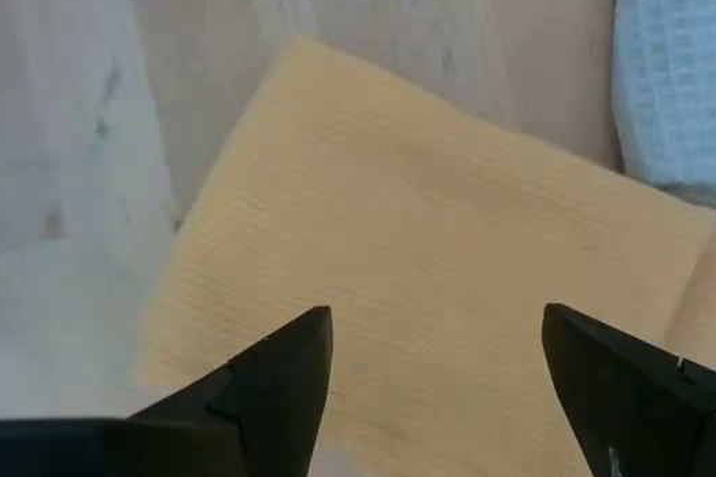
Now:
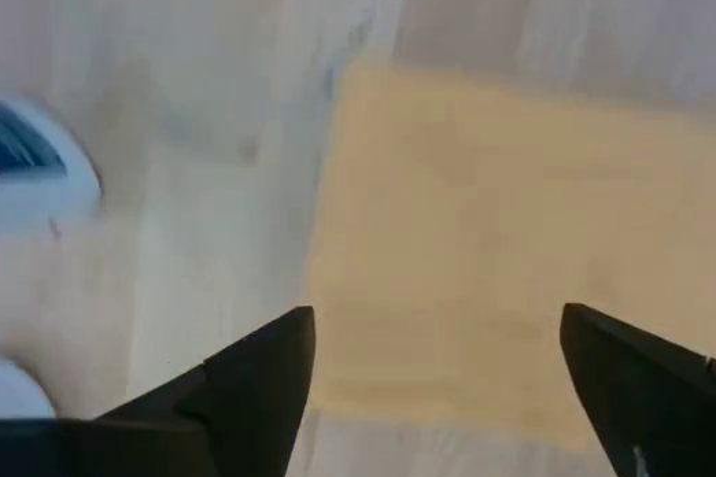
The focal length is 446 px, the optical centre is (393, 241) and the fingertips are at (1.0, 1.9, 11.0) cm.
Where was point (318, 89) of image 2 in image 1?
[99, 140]
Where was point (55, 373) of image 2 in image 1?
out of view
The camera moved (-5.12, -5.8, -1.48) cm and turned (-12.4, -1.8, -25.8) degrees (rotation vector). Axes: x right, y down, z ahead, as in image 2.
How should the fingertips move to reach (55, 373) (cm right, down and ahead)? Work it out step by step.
Same point in image 1: out of view, so can't triangulate
Depth ≈ 21.9 cm
Right of the camera ≈ -16.8 cm
Down from the camera ≈ 6.6 cm
Offset = (right, down, depth) - fingertips = (-16.8, 6.6, 21.9) - (1.0, 1.9, 11.0) = (-17.8, 4.7, 10.9) cm
If I closed now, would that point be between the fingertips? no
